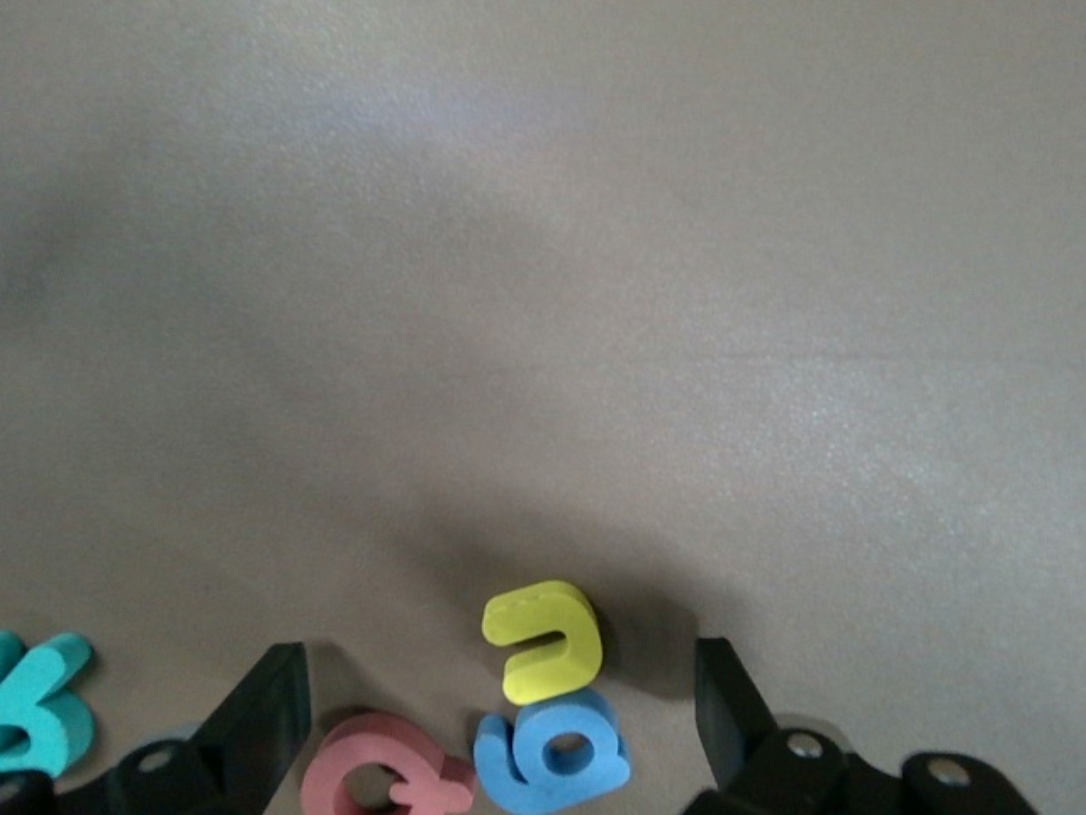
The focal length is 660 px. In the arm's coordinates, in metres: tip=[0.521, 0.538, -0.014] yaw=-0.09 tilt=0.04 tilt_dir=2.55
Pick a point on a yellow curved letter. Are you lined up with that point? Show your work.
Yellow curved letter: pixel (582, 640)
Spot straight below the gripper: (503, 649)
Error right in the picture ~ 0.019 m
Error up in the picture ~ 0.010 m
Picture right, in the arm's axes = (cos(yaw), sin(yaw)) = (cos(-0.09), sin(-0.09)) = (0.996, -0.090)
Picture up, in the arm's axes = (-sin(yaw), cos(yaw)) = (0.090, 0.996)
Move = error right * picture right + error up * picture up = 0.019 * (0.996, -0.090) + 0.010 * (0.090, 0.996) = (0.020, 0.008) m
Target = tip + move = (0.521, 0.538) + (0.020, 0.008) = (0.541, 0.546) m
Length of the move = sqrt(0.020**2 + 0.008**2) = 0.022 m
Lined up (within 0.02 m)? 0.022 >= 0.02, so no
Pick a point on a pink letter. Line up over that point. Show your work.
Pink letter: pixel (382, 768)
Spot straight below the gripper: (503, 649)
Error right in the picture ~ -0.028 m
Error up in the picture ~ -0.024 m
Picture right, in the arm's axes = (cos(yaw), sin(yaw)) = (cos(-0.09), sin(-0.09)) = (0.996, -0.090)
Picture up, in the arm's axes = (-sin(yaw), cos(yaw)) = (0.090, 0.996)
Move = error right * picture right + error up * picture up = -0.028 * (0.996, -0.090) + (-0.024) * (0.090, 0.996) = (-0.030, -0.021) m
Target = tip + move = (0.521, 0.538) + (-0.030, -0.021) = (0.491, 0.517) m
Length of the move = sqrt((-0.030)**2 + (-0.021)**2) = 0.037 m
Lined up to begin with (within 0.02 m)? 0.037 >= 0.02, so no
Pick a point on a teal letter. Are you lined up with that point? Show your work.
Teal letter: pixel (43, 713)
Spot straight below the gripper: (503, 649)
Error right in the picture ~ -0.104 m
Error up in the picture ~ -0.007 m
Picture right, in the arm's axes = (cos(yaw), sin(yaw)) = (cos(-0.09), sin(-0.09)) = (0.996, -0.090)
Picture up, in the arm's axes = (-sin(yaw), cos(yaw)) = (0.090, 0.996)
Move = error right * picture right + error up * picture up = -0.104 * (0.996, -0.090) + (-0.007) * (0.090, 0.996) = (-0.104, 0.002) m
Target = tip + move = (0.521, 0.538) + (-0.104, 0.002) = (0.417, 0.540) m
Length of the move = sqrt((-0.104)**2 + 0.002**2) = 0.104 m
Lined up (within 0.02 m)? 0.104 >= 0.02, so no
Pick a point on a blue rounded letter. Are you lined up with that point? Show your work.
Blue rounded letter: pixel (554, 754)
Spot straight below the gripper: (503, 649)
Error right in the picture ~ 0.013 m
Error up in the picture ~ -0.019 m
Picture right, in the arm's axes = (cos(yaw), sin(yaw)) = (cos(-0.09), sin(-0.09)) = (0.996, -0.090)
Picture up, in the arm's axes = (-sin(yaw), cos(yaw)) = (0.090, 0.996)
Move = error right * picture right + error up * picture up = 0.013 * (0.996, -0.090) + (-0.019) * (0.090, 0.996) = (0.011, -0.020) m
Target = tip + move = (0.521, 0.538) + (0.011, -0.020) = (0.532, 0.518) m
Length of the move = sqrt(0.011**2 + (-0.020)**2) = 0.023 m
Lined up (within 0.02 m)? 0.023 >= 0.02, so no
